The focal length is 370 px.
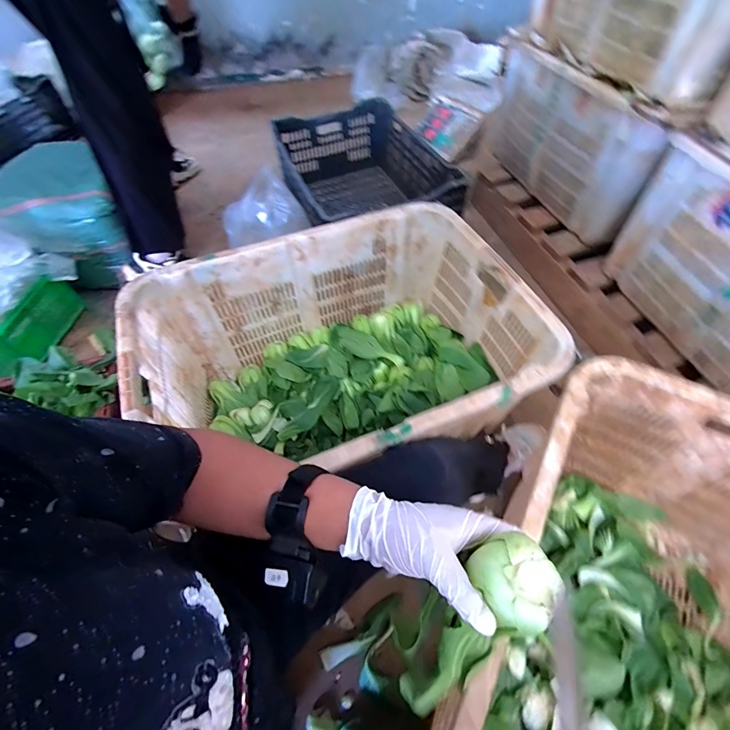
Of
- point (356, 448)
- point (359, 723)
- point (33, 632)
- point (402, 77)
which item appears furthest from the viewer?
point (402, 77)

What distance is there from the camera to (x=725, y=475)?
22.81 inches

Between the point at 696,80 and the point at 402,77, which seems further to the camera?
the point at 402,77

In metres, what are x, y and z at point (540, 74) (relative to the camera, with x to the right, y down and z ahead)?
(0.471, -0.781, 0.988)

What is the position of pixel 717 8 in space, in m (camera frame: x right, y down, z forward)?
(0.609, -0.615, 0.635)

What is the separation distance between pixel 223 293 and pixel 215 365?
0.645ft

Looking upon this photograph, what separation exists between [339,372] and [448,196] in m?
0.525

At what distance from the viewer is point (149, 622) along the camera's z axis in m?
0.205

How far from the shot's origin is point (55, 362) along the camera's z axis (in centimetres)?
77.4

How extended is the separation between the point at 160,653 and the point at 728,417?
0.695 meters

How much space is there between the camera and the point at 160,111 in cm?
160.9

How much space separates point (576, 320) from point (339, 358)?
2.187ft

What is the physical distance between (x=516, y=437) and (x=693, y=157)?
0.629 meters

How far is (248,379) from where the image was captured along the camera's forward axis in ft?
2.957

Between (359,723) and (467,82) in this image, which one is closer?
(359,723)

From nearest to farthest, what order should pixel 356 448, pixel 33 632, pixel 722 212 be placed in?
pixel 33 632
pixel 356 448
pixel 722 212

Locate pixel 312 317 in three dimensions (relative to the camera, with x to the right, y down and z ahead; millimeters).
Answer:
(-131, -120, 924)

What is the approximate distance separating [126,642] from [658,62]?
120.8 cm

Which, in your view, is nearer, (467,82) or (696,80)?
(696,80)

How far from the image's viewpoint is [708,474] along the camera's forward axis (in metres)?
0.592

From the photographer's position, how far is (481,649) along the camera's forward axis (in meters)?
0.275

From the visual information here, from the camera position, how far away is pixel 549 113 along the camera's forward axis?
1013mm

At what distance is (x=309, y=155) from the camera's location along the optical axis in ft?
4.189
